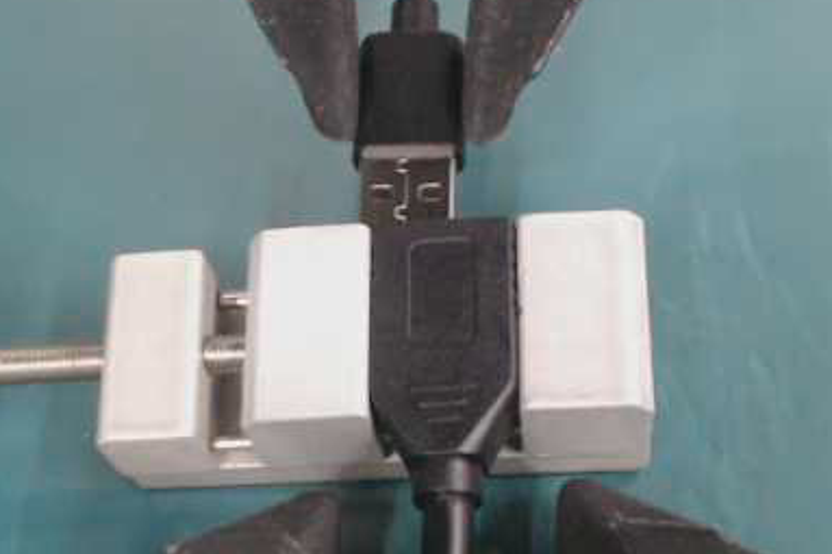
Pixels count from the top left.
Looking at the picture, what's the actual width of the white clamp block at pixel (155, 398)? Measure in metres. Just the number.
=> 0.011
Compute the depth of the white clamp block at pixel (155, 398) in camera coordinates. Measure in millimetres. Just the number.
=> 147
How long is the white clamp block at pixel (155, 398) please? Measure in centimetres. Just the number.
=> 2.4
